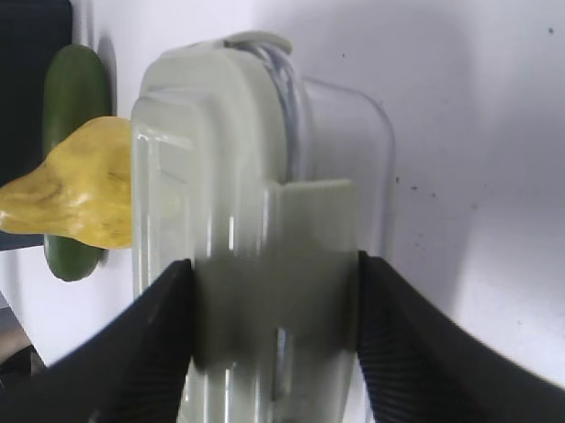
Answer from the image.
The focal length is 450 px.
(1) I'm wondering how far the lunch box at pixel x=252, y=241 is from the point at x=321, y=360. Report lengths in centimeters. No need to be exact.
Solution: 3cm.
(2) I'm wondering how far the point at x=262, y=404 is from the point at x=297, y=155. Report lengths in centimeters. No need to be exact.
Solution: 6cm.
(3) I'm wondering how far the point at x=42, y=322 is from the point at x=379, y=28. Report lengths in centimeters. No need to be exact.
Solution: 56cm.
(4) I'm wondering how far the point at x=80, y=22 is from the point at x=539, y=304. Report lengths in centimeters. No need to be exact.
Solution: 36cm.
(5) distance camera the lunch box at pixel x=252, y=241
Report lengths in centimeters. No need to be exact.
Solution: 10cm.
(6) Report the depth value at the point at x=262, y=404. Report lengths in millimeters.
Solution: 110mm.
